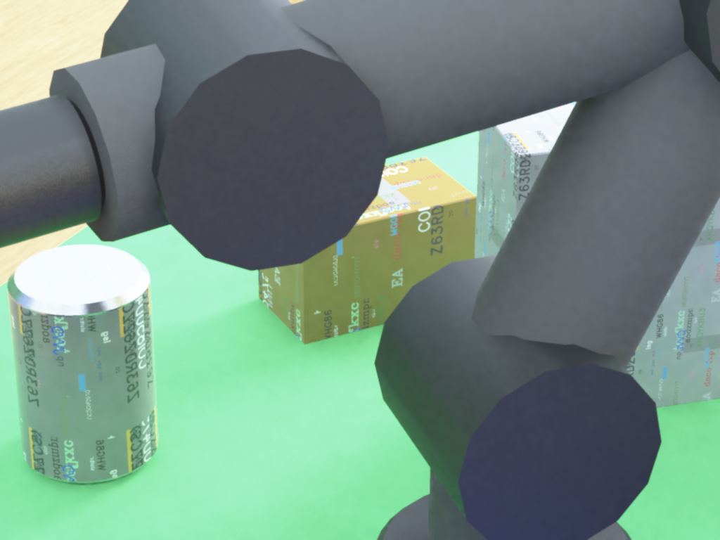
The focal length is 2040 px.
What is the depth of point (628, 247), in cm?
87.3
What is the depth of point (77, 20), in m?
4.10
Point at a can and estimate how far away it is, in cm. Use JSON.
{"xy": [84, 363], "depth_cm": 104.6}
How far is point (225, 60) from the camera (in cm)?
79.7
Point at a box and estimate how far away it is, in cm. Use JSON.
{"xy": [376, 255], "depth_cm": 121.2}
